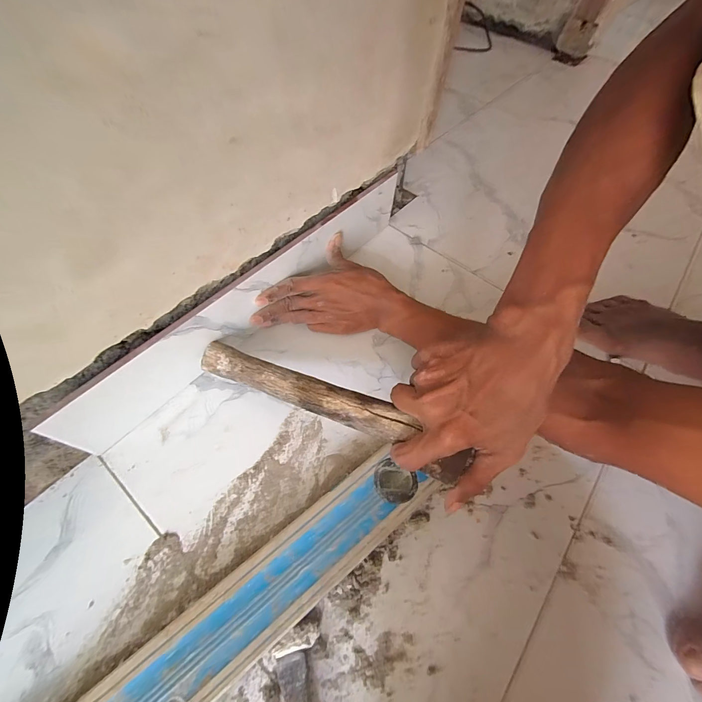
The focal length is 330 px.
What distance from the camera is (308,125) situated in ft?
0.955

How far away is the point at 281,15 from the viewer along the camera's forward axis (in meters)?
0.217

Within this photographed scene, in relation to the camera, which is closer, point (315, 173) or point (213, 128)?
point (213, 128)

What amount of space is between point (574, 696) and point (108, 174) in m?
0.508

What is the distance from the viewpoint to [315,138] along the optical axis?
0.307m

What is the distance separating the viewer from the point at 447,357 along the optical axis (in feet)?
0.793

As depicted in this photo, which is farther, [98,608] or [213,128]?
[98,608]

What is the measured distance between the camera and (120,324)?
267mm

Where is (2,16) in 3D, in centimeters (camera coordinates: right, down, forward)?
(-14.7, -14.2, 13.8)

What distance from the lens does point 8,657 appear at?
256mm

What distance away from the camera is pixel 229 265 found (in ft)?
1.053

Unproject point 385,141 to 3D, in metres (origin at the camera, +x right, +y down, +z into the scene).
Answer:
(0.042, -0.252, 0.393)

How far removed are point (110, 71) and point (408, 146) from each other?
36.2 centimetres

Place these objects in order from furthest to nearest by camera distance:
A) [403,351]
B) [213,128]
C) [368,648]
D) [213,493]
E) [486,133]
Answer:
[486,133] → [403,351] → [213,493] → [368,648] → [213,128]

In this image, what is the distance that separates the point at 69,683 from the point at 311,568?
0.199m

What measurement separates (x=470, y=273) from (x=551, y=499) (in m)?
0.310

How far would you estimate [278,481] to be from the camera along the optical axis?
334 millimetres

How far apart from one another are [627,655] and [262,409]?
399 mm

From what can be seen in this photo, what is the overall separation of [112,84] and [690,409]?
0.367m

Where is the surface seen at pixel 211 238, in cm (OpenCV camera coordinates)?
(-12.2, -9.9, 28.6)

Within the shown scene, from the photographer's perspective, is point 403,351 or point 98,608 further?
point 403,351

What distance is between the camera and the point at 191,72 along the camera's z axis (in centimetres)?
20.2

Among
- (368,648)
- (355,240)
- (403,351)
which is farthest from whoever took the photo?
(355,240)
